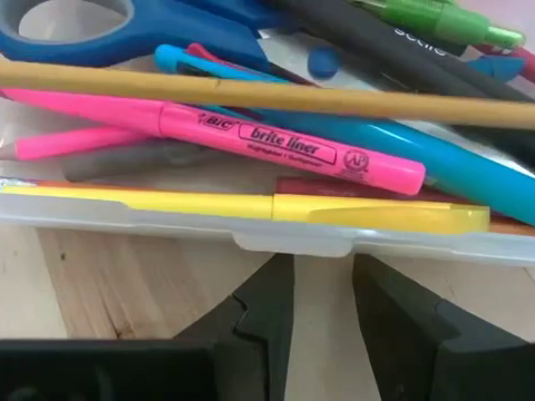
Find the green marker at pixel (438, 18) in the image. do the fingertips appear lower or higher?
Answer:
lower
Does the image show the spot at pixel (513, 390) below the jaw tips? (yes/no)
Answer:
yes
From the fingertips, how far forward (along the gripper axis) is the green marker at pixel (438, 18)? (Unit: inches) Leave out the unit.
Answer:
0.9
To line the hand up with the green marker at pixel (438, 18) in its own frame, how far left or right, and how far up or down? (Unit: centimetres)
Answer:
3.3 to the right and 7.0 up
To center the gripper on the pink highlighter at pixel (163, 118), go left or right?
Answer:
left
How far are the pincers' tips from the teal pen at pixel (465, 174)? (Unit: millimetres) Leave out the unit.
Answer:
46
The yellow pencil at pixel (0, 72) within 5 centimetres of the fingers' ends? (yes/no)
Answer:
no
